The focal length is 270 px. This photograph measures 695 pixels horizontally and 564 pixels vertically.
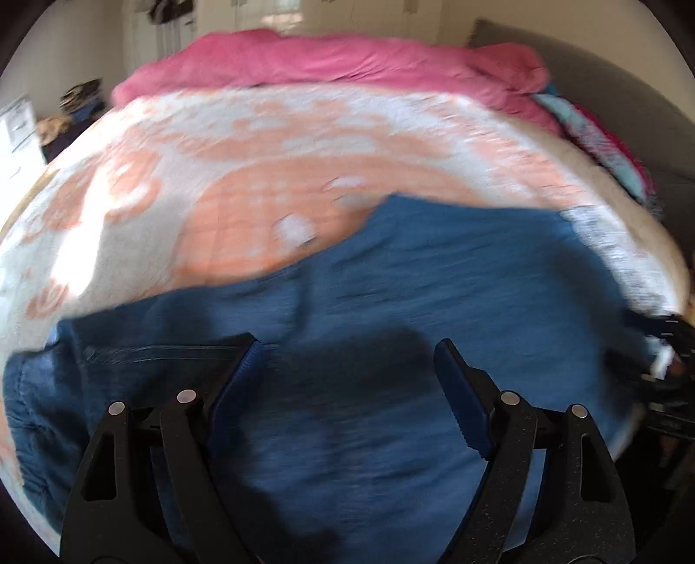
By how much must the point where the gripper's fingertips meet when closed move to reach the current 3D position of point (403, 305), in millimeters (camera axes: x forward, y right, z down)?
(1, 28, -20)

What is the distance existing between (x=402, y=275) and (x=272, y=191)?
133mm

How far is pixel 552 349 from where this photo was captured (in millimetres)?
125

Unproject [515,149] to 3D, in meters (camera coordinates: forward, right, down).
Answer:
(0.371, 0.301, -0.228)

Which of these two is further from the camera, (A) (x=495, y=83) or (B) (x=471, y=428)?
(A) (x=495, y=83)

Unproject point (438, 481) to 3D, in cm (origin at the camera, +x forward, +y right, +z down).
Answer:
(8.2, 3.7, 8.4)

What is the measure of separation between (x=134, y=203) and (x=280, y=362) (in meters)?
0.22

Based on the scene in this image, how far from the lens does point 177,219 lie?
0.18 m

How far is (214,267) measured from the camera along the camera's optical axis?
152mm

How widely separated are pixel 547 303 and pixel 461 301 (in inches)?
3.01

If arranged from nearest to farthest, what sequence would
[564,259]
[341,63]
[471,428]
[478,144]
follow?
[471,428], [564,259], [478,144], [341,63]

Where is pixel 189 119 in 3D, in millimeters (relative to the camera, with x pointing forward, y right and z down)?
(333, -265, -264)

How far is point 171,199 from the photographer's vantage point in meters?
0.19

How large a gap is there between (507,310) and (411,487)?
111 mm

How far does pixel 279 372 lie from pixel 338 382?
0.03 meters

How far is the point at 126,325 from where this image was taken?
10.5 cm

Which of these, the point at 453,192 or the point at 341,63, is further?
the point at 341,63

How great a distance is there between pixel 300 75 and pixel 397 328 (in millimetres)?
706

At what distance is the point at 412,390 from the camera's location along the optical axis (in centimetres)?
10.6

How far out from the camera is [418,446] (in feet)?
0.30

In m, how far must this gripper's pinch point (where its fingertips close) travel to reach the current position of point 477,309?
0.07

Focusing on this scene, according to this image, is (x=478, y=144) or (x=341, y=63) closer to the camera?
(x=478, y=144)

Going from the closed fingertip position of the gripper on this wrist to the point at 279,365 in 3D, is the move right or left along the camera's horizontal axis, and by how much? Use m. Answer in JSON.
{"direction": "left", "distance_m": 0.029}

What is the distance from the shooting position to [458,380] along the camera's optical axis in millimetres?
84

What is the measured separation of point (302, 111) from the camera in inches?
14.27

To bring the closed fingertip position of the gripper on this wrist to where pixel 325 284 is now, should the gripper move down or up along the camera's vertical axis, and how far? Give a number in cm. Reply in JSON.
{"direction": "up", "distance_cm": 3.1}

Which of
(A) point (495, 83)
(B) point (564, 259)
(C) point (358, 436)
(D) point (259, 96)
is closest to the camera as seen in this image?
(C) point (358, 436)
